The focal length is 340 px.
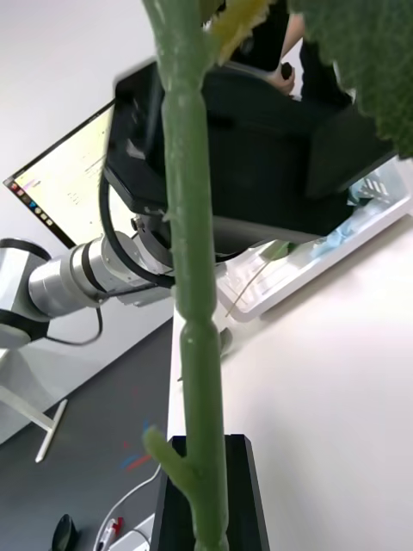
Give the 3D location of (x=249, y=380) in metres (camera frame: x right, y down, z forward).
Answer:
(0.072, 0.158, 0.517)

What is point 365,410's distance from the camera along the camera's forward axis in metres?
0.361

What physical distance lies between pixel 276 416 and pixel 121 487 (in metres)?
1.664

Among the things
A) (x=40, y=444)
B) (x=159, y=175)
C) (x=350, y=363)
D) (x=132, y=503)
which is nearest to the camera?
(x=159, y=175)

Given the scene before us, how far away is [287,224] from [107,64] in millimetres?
2235

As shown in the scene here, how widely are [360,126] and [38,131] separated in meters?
2.293

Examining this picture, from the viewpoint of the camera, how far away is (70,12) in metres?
1.817

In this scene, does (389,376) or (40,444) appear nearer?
(389,376)

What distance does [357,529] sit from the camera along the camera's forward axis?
11.36 inches

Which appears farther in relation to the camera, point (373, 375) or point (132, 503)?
point (132, 503)

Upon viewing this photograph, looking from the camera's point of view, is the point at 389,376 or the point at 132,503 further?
the point at 132,503

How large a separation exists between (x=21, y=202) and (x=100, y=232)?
44.4cm

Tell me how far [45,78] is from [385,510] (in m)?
2.346

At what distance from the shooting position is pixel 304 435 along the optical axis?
15.26 inches

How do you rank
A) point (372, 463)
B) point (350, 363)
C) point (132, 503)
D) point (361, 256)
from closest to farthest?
point (372, 463) → point (350, 363) → point (361, 256) → point (132, 503)

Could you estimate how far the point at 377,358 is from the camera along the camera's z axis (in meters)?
0.396

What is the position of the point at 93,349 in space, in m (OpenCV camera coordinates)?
(-0.913, 0.609, 2.838)

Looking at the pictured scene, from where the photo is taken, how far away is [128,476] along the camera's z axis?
1.760 meters

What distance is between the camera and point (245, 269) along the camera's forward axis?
2.551ft

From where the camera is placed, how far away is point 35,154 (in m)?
2.042

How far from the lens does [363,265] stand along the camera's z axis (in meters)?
0.533

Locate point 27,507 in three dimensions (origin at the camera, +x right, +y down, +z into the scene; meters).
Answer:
(-1.148, 1.516, 2.196)

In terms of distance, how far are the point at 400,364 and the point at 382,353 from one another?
0.027m
